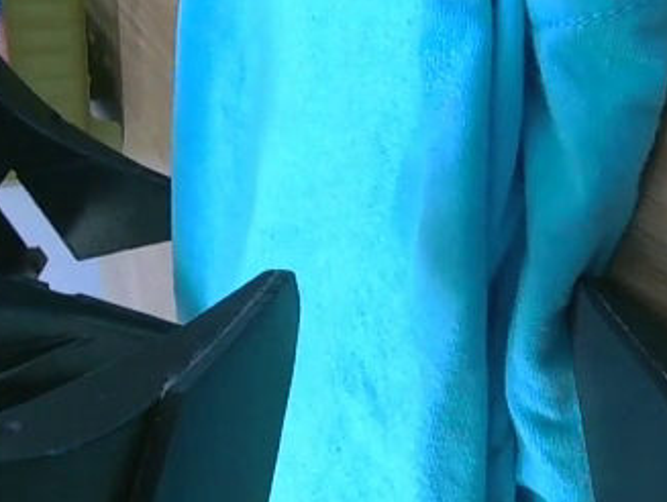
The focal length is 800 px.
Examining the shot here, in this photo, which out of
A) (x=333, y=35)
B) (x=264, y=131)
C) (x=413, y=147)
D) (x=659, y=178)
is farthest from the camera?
(x=264, y=131)

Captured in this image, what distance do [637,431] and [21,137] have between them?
296 millimetres

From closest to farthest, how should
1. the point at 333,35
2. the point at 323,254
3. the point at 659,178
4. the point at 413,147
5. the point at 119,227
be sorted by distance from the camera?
the point at 659,178, the point at 413,147, the point at 333,35, the point at 323,254, the point at 119,227

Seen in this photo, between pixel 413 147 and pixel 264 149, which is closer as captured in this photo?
pixel 413 147

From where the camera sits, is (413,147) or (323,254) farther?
(323,254)

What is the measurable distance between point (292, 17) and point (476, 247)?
0.280 ft

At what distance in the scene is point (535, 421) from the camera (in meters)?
0.15

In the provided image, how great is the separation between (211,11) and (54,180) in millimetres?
129

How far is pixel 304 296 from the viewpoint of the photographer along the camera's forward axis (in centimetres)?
21.0

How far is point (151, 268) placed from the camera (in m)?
0.55

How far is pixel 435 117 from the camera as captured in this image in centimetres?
14.1

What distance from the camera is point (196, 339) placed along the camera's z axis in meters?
0.11

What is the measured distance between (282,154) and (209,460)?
0.405 feet

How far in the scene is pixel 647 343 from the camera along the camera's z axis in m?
0.10

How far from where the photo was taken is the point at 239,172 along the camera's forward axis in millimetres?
252

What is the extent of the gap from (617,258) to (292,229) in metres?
0.10

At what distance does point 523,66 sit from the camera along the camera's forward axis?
0.13m

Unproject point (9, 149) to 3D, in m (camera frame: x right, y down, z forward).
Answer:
(-0.130, -0.042, 0.341)

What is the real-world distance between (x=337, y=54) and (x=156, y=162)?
333mm

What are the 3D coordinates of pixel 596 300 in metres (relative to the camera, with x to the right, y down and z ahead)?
(0.042, 0.008, 0.125)

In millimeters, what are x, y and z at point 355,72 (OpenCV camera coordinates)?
(5, -38, 169)

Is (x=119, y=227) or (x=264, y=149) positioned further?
(x=119, y=227)

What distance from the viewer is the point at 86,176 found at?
0.34 metres
